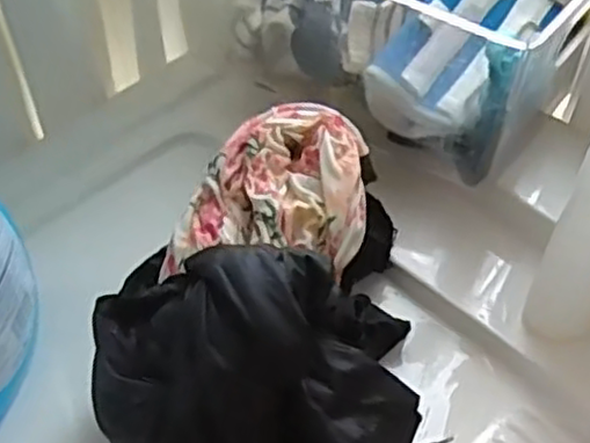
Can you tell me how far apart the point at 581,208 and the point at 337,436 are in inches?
8.22

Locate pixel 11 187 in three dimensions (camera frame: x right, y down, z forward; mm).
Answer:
(-254, -29, 684)

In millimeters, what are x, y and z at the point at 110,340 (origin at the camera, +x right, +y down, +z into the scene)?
(-120, 77, 491)

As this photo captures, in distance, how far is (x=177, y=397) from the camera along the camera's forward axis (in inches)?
17.71

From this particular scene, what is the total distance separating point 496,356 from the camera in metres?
0.594

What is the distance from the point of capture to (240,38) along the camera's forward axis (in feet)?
2.275

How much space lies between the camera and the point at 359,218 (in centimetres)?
57.4

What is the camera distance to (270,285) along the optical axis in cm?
45.5

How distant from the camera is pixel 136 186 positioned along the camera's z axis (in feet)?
2.372

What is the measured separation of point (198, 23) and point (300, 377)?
1.375 ft

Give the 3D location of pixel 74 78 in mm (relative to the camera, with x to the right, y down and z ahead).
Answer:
(-208, -132, 731)

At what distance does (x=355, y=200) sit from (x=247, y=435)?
0.193 m

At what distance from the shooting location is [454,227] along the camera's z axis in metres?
0.713

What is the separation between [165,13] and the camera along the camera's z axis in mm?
771

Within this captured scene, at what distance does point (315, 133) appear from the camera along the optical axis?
58.1 centimetres

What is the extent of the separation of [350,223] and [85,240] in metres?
0.254

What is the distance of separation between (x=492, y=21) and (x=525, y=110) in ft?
0.310

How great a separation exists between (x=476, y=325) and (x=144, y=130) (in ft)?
1.163
